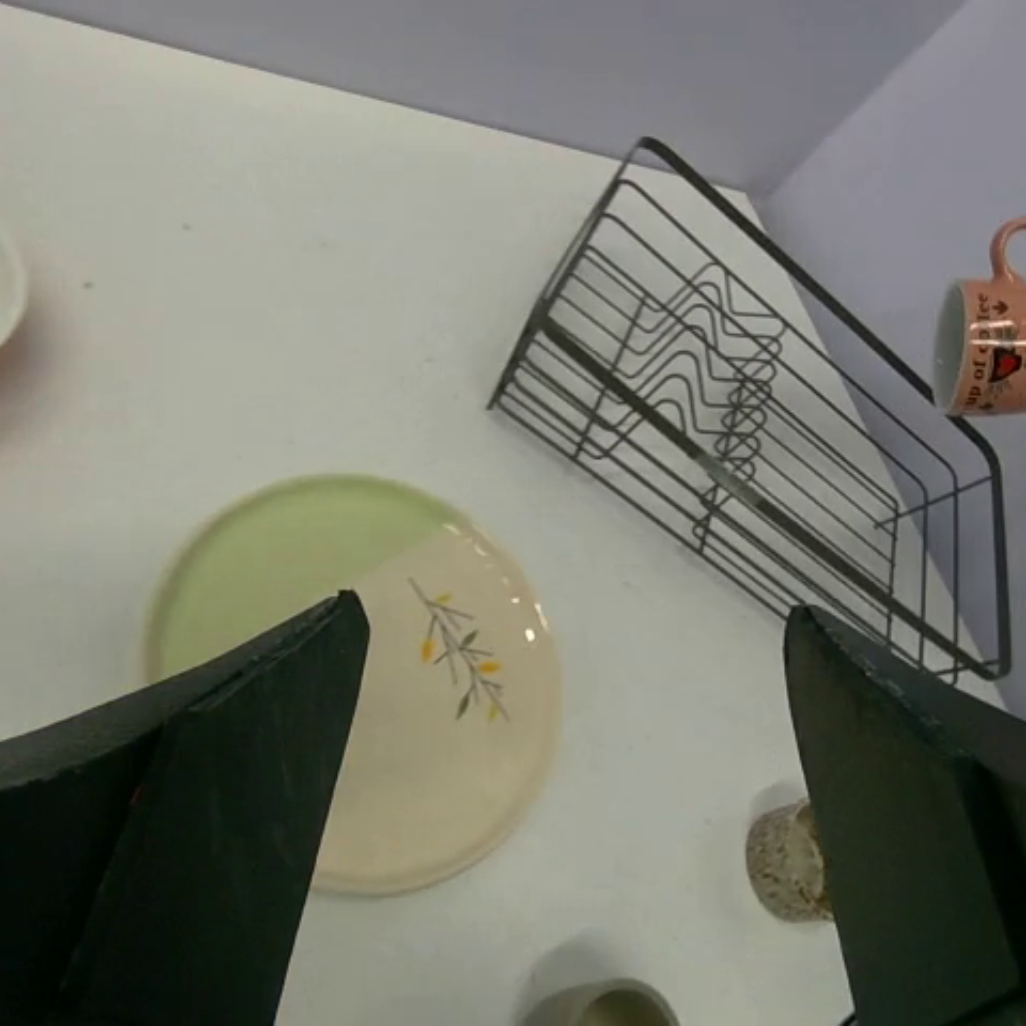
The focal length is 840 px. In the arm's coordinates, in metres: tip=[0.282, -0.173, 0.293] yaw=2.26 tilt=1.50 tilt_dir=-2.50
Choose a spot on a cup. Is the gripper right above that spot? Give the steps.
Cup: pixel (997, 364)
Going straight down, the gripper lands at: (197, 877)
Error right in the image ~ 0.246 m
Error up in the image ~ 0.223 m
Image right, in the arm's axes = (cos(yaw), sin(yaw)) = (cos(2.26), sin(2.26)) = (-0.636, 0.772)
Image up, in the arm's axes = (-sin(yaw), cos(yaw)) = (-0.772, -0.636)
Move = error right * image right + error up * image up = 0.246 * (-0.636, 0.772) + 0.223 * (-0.772, -0.636) = (-0.329, 0.048) m
Target = tip + move = (0.282, -0.173) + (-0.329, 0.048) = (-0.047, -0.125) m
Distance to move = sqrt((-0.329)**2 + 0.048**2) = 0.332 m
Lined up (within 0.02 m)? 0.332 >= 0.02, so no
